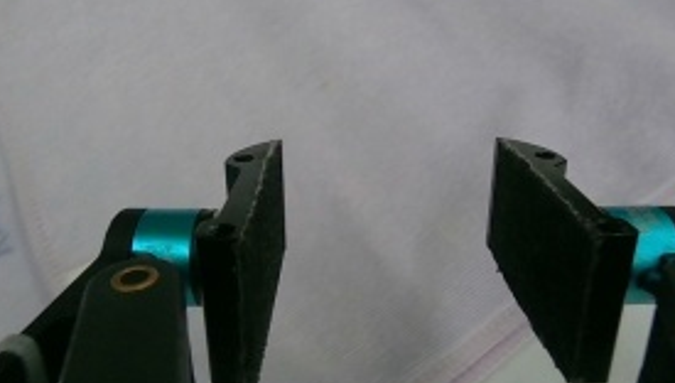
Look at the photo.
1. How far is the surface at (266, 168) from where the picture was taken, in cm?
9.5
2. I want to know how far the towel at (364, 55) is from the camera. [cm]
20.9
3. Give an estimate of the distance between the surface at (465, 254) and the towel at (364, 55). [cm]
8.9
